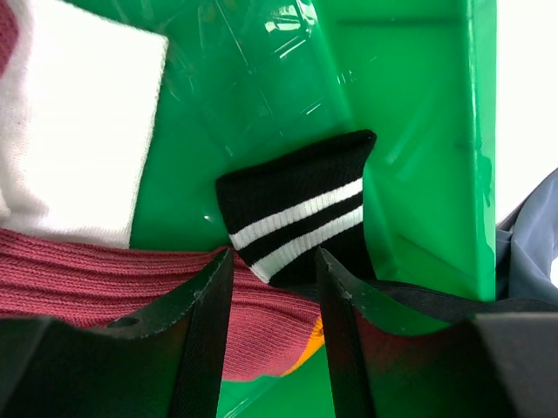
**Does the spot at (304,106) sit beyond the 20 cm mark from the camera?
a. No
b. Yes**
a. No

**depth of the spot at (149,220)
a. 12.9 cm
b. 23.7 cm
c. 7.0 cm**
a. 12.9 cm

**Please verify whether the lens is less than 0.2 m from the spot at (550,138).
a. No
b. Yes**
a. No

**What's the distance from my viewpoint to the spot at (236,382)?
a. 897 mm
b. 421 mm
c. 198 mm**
c. 198 mm

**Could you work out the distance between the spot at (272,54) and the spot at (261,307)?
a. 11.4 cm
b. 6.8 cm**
a. 11.4 cm

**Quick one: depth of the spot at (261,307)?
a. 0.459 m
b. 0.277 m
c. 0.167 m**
c. 0.167 m

